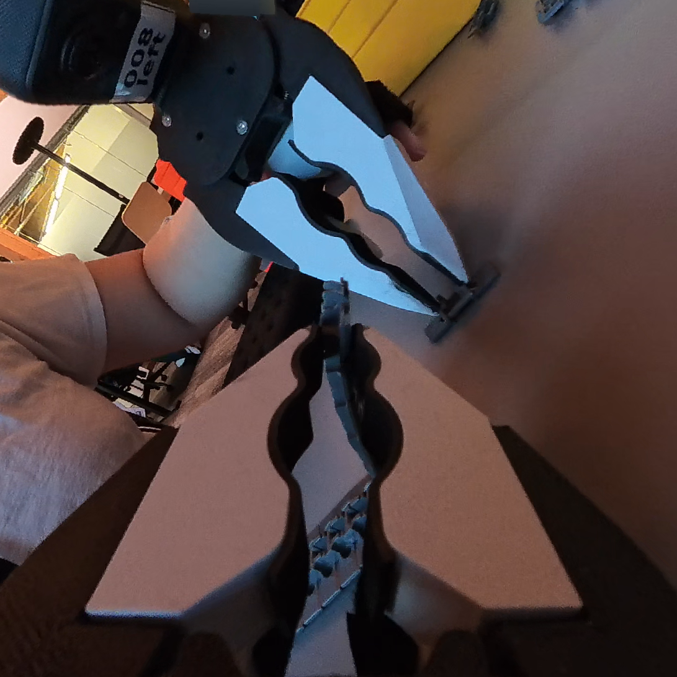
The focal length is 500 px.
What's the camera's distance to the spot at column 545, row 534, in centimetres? 7.2cm
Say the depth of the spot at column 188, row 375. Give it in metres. 4.071m
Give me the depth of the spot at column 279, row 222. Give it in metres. 0.223m
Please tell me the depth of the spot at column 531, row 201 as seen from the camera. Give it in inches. 8.0in
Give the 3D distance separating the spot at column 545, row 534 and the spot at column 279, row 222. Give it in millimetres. 180mm
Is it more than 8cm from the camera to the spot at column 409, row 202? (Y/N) Y
